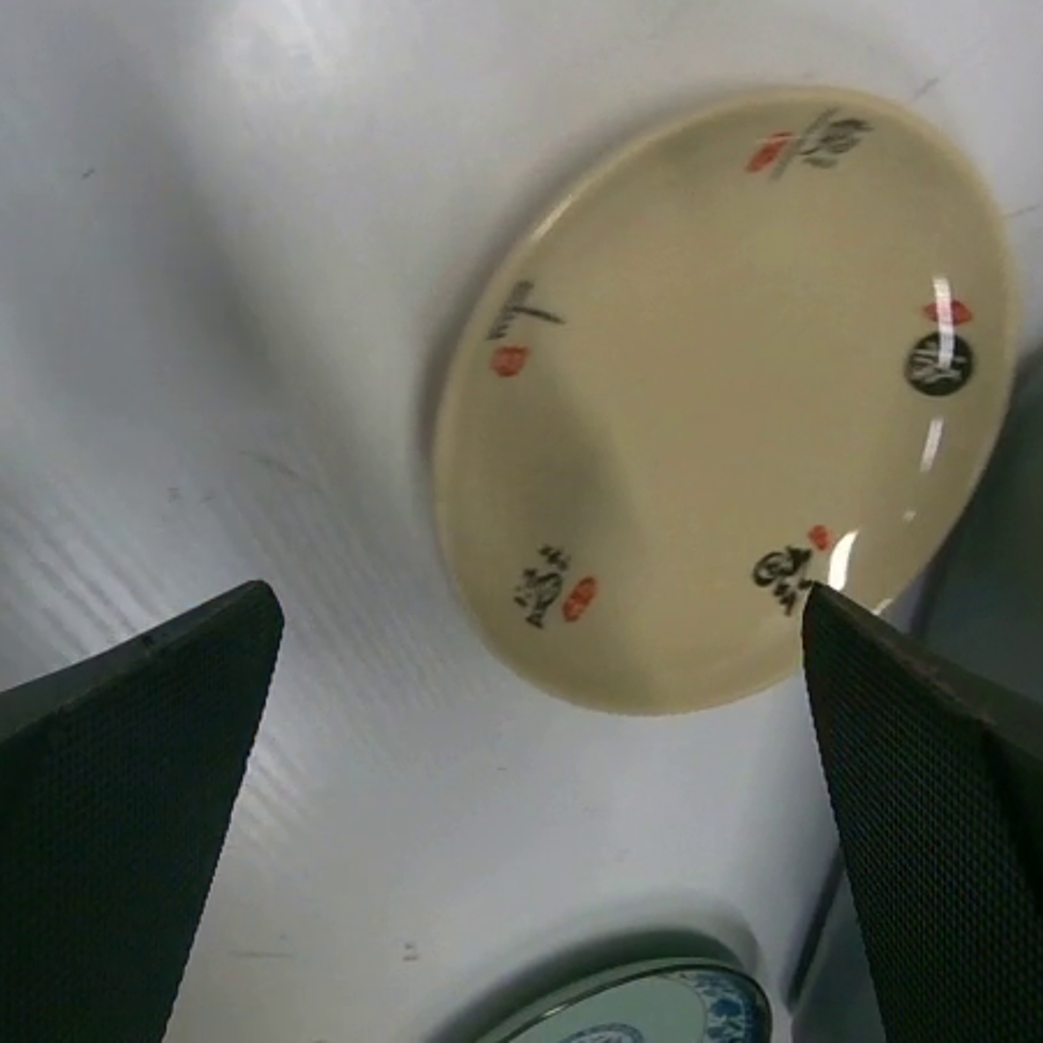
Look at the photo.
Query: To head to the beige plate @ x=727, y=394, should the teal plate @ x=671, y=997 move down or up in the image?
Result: up
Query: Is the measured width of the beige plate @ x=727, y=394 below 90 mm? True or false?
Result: False.
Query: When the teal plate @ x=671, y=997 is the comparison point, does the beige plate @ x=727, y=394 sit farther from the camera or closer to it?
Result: closer
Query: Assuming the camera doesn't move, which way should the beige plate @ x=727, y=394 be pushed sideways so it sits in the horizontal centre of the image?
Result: left
